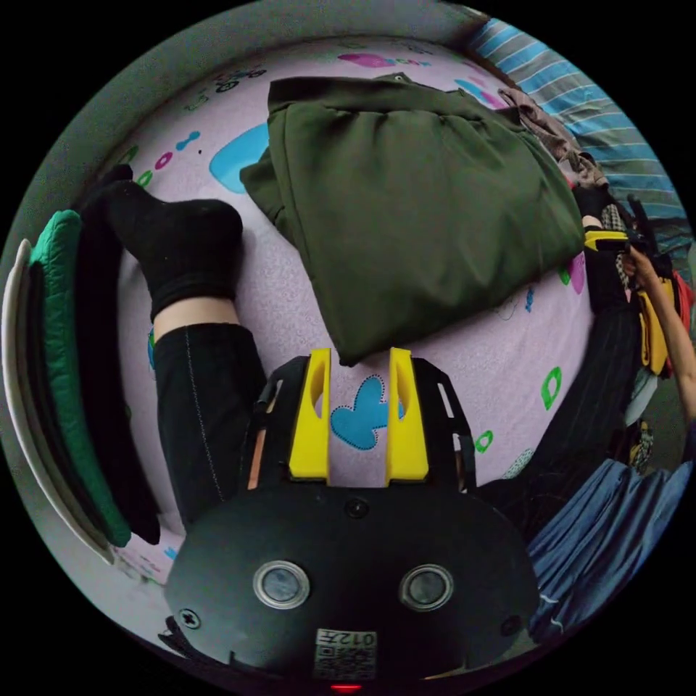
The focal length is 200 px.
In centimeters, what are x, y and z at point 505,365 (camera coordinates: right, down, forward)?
(25.8, 1.9, 28.4)

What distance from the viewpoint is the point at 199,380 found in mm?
131

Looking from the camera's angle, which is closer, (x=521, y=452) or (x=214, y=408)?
(x=214, y=408)

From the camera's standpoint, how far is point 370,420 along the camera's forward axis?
0.264 metres

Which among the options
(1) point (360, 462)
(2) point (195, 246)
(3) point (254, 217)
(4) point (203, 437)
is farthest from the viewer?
(1) point (360, 462)

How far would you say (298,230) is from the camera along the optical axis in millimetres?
180

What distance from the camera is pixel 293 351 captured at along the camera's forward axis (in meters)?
0.238

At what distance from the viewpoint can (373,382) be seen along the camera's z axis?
0.849ft

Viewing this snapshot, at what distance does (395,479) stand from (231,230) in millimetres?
261

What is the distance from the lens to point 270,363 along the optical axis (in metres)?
0.236

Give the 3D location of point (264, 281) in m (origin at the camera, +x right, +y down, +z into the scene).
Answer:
(-0.107, -0.088, 0.224)

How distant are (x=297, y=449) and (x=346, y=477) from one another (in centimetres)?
25.2

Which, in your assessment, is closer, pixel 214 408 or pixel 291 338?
pixel 214 408

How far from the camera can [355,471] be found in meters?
0.272

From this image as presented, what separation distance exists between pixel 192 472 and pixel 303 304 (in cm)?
20.2

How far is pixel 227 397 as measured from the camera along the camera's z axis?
0.141m

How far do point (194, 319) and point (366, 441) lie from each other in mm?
250

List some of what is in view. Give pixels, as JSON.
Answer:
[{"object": "army green jacket", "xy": [420, 209]}, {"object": "black sock", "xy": [177, 242]}, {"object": "blue-striped cloth", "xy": [616, 144]}]
